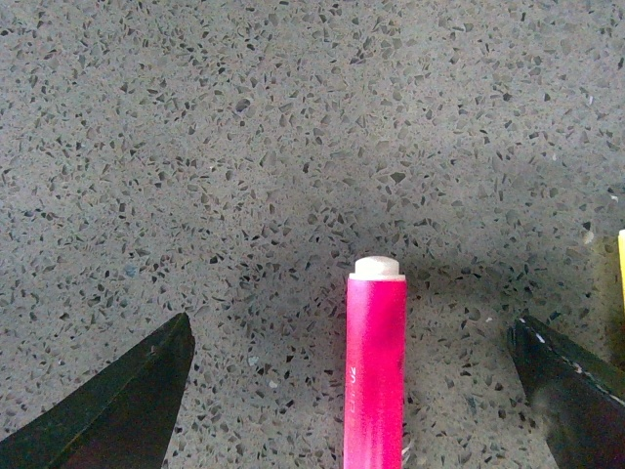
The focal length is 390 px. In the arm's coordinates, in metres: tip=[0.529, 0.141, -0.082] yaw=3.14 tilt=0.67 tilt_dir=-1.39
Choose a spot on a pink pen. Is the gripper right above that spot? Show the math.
Pink pen: pixel (376, 392)
Going straight down, the gripper lands at: (343, 326)
Gap right in the image ≈ 0.008 m
Gap up in the image ≈ -0.015 m
Image right, in the arm's axes = (cos(yaw), sin(yaw)) = (cos(3.14), sin(3.14)) = (-1.000, 0.002)
Image up, in the arm's axes = (-sin(yaw), cos(yaw)) = (-0.002, -1.000)
Move = gap right × image right + gap up × image up = 0.008 × (-1.000, 0.002) + (-0.015) × (-0.002, -1.000) = (-0.008, 0.015) m
Target = tip + move = (0.529, 0.141) + (-0.008, 0.015) = (0.521, 0.156) m
Distance to move = √((-0.008)² + 0.015²) = 0.017 m
Lined up (within 0.02 m)? 0.017 < 0.02, so yes
